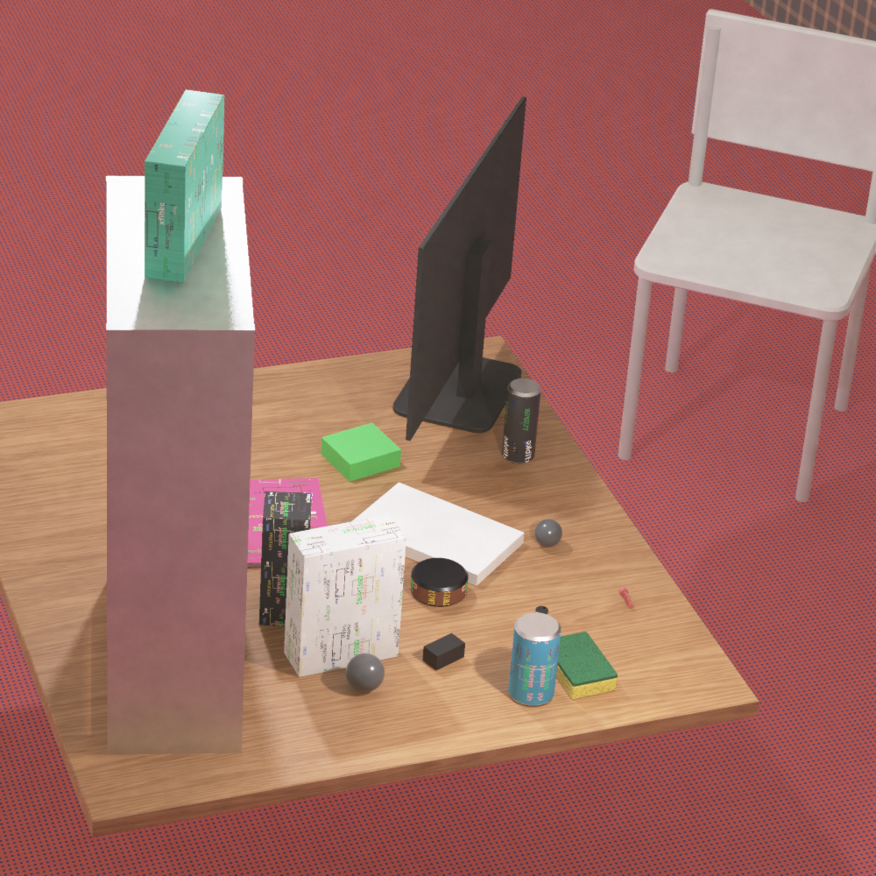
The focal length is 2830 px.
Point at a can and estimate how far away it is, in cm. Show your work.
Location: (534, 659)
Edge pixels: (529, 705), (539, 613)
Span in pixels = sqrt((539 - 529)^2 + (705 - 613)^2) = 93 px
Real span ≈ 13.4 cm
Distance from the camera = focal length * real span / span in pixels = 2830 * 13.4 / 93 = 407.8 cm
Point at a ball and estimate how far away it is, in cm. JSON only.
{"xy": [548, 533], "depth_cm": 431.1}
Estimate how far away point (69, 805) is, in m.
4.867
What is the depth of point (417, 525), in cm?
432.9
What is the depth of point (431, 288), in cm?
434.7
